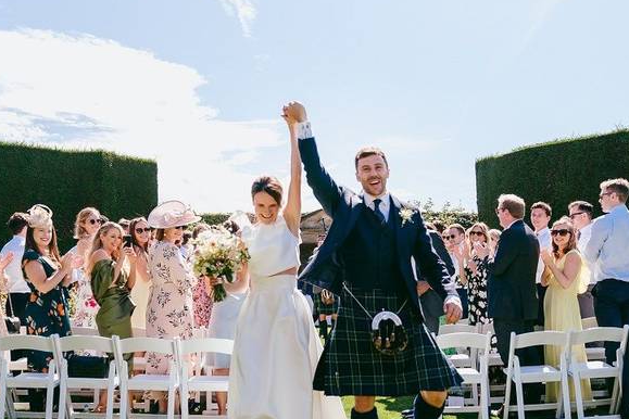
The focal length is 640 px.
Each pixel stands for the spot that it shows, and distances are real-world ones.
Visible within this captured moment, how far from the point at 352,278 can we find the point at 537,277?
10.7 feet

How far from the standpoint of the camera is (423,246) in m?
3.87

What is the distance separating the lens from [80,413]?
223 inches

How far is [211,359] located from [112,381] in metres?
1.34

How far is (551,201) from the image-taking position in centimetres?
1584

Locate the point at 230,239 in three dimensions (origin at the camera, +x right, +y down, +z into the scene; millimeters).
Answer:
(-669, 245, 5161)

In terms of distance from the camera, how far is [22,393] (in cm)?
658

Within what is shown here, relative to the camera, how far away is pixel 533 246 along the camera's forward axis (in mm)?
5945

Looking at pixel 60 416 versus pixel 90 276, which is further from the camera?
pixel 90 276

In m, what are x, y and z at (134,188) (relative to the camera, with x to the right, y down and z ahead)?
(-5.13, -0.58, 18.48)

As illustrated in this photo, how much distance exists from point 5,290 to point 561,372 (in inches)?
219

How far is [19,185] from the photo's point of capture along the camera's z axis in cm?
1623

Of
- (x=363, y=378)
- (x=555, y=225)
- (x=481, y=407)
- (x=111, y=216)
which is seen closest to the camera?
(x=363, y=378)

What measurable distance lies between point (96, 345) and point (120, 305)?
115 centimetres

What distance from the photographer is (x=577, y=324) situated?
6.16m

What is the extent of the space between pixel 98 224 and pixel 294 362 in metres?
3.75

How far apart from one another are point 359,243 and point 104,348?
2637mm

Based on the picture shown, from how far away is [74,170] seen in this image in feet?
56.4

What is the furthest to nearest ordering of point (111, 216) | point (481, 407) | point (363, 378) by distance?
1. point (111, 216)
2. point (481, 407)
3. point (363, 378)

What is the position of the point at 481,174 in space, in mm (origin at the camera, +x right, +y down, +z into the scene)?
(4758, -979, 18403)

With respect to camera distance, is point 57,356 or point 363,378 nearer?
point 363,378

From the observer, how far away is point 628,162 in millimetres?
14286
